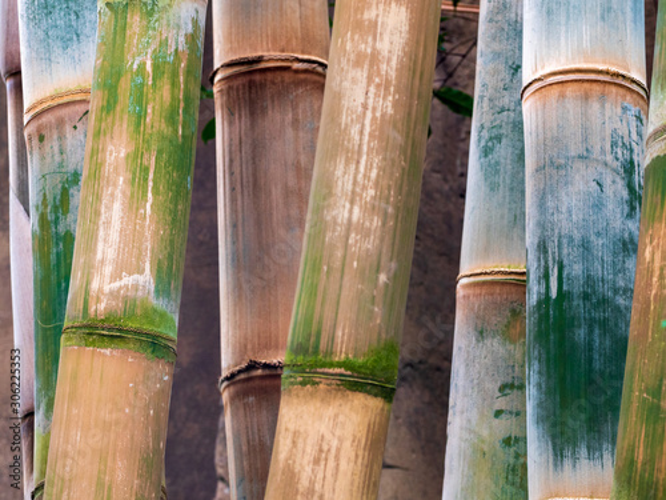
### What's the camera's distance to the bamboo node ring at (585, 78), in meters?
Looks like 1.52 metres.

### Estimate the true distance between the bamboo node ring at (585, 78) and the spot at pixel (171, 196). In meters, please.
It comes to 0.39 metres.

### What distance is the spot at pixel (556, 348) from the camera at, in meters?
The depth is 1.47 metres.

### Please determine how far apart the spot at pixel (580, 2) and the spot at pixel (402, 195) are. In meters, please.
roughly 0.29 metres

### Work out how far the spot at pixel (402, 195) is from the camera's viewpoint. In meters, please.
Roughly 1.39 metres.

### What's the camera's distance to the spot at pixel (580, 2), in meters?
Roughly 1.54 metres from the viewpoint.

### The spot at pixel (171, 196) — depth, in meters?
Looks like 1.44 metres.

